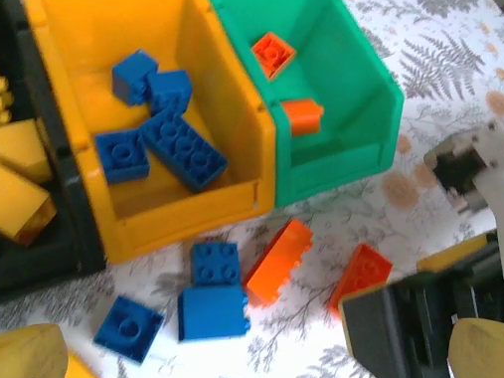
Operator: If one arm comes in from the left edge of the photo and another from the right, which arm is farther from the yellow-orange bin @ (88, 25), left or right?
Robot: Right
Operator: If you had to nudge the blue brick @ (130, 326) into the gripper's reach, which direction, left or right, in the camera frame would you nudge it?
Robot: Right
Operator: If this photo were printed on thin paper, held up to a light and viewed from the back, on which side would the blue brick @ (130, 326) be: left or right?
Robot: Right
